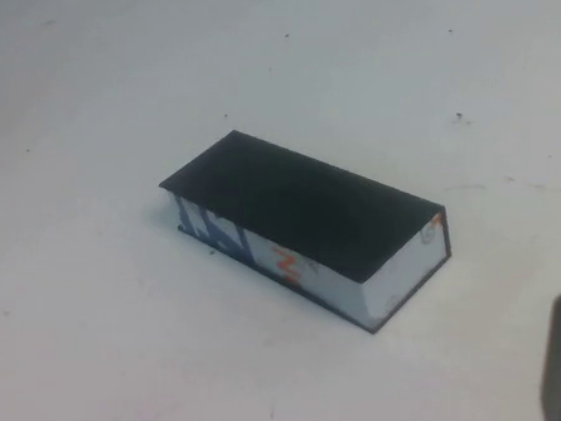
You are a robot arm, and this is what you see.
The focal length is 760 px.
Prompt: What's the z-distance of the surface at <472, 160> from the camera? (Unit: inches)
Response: Approx. 18.5 inches

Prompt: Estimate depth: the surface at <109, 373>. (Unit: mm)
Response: Approx. 423 millimetres

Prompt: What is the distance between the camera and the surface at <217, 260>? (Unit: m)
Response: Approx. 0.461 metres

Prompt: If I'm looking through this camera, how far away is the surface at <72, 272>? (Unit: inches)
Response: Approx. 19.5 inches

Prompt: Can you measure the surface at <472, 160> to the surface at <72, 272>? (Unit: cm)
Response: Approx. 26.2 centimetres

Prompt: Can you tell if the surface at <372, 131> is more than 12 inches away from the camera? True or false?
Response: True

